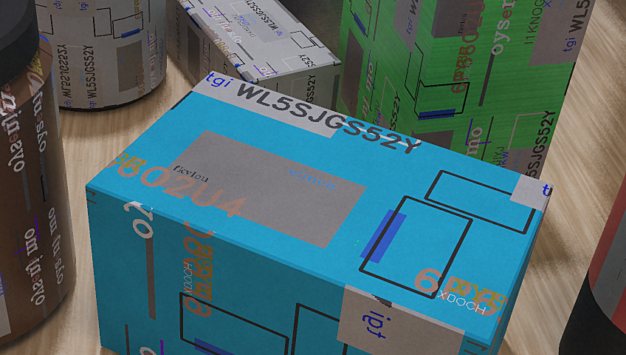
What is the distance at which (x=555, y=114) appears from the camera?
35.7cm

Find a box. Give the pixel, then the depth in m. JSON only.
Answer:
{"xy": [303, 235], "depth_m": 0.255}

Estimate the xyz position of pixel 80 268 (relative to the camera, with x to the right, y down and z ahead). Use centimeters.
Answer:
(-8.9, 3.5, 34.0)

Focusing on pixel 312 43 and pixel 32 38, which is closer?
pixel 32 38

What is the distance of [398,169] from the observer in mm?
283

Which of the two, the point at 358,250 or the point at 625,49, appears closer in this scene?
the point at 358,250

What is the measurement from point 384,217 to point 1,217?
11.7 centimetres

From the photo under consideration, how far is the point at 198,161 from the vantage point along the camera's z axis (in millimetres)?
278

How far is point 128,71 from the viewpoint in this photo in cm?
41.0

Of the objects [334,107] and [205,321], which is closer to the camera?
[205,321]

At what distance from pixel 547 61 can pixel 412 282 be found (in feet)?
0.440

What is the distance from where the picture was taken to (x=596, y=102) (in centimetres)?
46.5

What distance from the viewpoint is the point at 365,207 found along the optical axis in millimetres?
267

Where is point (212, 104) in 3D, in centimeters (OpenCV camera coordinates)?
(-3.4, -2.5, 30.2)

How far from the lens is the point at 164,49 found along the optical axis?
431 mm

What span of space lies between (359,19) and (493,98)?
0.078 meters

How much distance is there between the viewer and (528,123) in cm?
35.6

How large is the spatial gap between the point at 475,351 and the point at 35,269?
150mm
